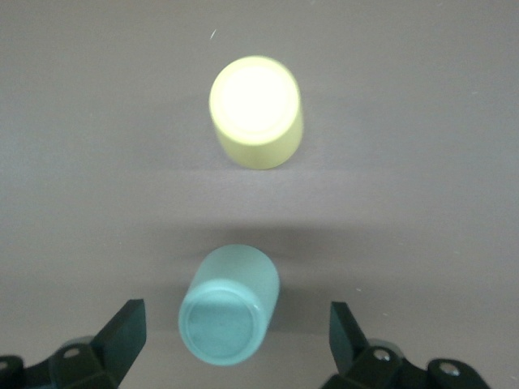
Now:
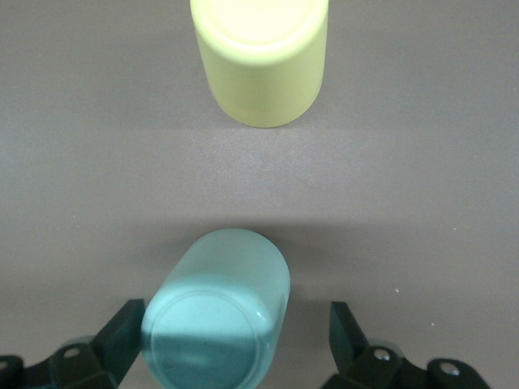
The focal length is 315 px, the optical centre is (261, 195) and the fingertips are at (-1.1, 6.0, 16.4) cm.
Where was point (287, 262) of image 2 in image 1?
[277, 269]
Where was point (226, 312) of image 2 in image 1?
[235, 304]
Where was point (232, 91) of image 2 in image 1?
[236, 153]
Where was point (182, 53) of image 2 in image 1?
[197, 114]
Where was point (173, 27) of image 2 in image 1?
[190, 94]
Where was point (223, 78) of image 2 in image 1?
[230, 147]
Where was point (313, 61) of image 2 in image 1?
[292, 136]
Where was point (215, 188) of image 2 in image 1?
[223, 210]
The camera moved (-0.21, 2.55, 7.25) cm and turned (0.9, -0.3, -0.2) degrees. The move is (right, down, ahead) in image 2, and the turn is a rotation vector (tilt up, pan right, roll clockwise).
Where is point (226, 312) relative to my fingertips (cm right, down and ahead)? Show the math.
Same point in image 1: (235, 304)
Lens distortion: small
Corrected for the turn = (235, 304) rotated by (-0.9, 0.3, 0.2) degrees = (236, 309)
Disparity in x = 236 - 226 = 10 px
Pixels from centre = 236 - 261 = -25 px
Depth = (focal length × move right - pixels from centre × move ahead) / disparity = (315 × (-0.21) - (-25) × 7.25) / 10 = (-66.15 - (-181.25)) / 10 = 115.1 / 10 = 11.5 cm
Right of the camera = (x - centre x) × depth / focal length = (226 - 261) × 11.5 / 315 = -1.3 cm
Down from the camera = (y - centre y) × depth / focal length = (312 - 195) × 11.5 / 315 = 4.3 cm
From the fingertips = (right, down, depth) - fingertips = (-1.3, 4.3, 11.5) - (-1.1, 6.0, 16.4) = (-0.2, -1.7, -4.9) cm
Between the fingers? no
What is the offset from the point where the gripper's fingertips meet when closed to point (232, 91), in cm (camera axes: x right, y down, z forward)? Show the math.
Same point in image 1: (236, 153)
Lens distortion: small
Corrected for the turn = (236, 153) rotated by (-0.9, 0.3, 0.2) degrees = (238, 158)
Disparity in y = 158 - 91 = 67 px
Pixels from centre = 158 - 195 = -37 px
Depth = (focal length × move down - pixels from centre × move ahead) / disparity = (315 × 2.55 - (-37) × 7.25) / 67 = (803.25 - (-268.25)) / 67 = 1071.5 / 67 = 16.0 cm
Right of the camera = (x - centre x) × depth / focal length = (232 - 261) × 16.0 / 315 = -1.5 cm
Down from the camera = (y - centre y) × depth / focal length = (91 - 195) × 16.0 / 315 = -5.3 cm
From the fingertips = (right, down, depth) - fingertips = (-1.5, -5.3, 16.0) - (-1.1, 6.0, 16.4) = (-0.4, -11.3, -0.4) cm
Between the fingers? no
